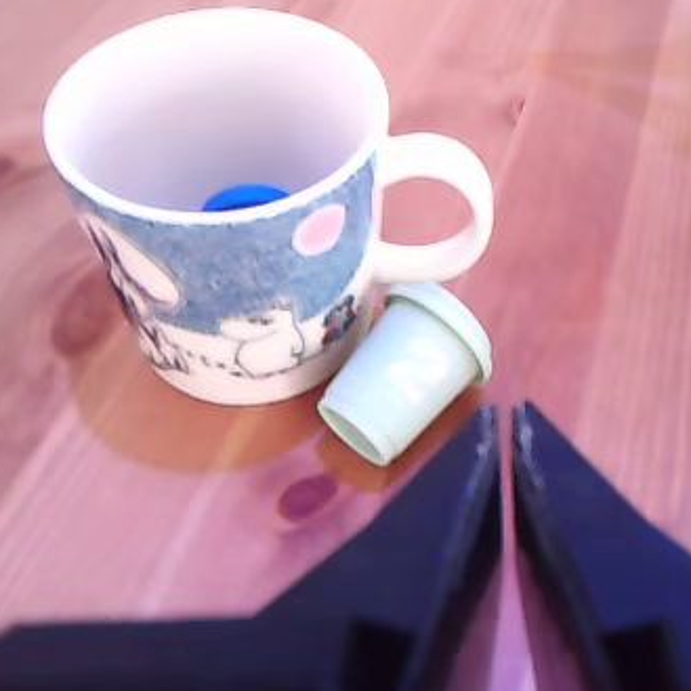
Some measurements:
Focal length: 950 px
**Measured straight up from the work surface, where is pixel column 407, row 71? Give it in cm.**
Relative to the work surface, the height of pixel column 407, row 71 is 0.0 centimeters.

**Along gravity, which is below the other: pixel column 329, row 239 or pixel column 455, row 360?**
The one that's lower is pixel column 455, row 360.

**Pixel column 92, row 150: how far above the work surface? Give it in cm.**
Relative to the work surface, the height of pixel column 92, row 150 is 6.2 centimeters.

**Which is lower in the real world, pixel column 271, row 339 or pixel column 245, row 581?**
The one that's lower is pixel column 245, row 581.

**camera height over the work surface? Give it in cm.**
The camera is 23.1 centimeters above the work surface.

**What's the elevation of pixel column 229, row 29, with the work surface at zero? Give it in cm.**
Relative to the work surface, the height of pixel column 229, row 29 is 7.6 centimeters.

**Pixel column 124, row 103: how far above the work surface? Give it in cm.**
Relative to the work surface, the height of pixel column 124, row 103 is 6.5 centimeters.

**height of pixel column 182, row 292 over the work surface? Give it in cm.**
Measured up from the work surface, pixel column 182, row 292 is at 5.3 centimeters.

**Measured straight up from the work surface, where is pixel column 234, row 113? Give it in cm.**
Pixel column 234, row 113 is 5.0 centimeters above the work surface.

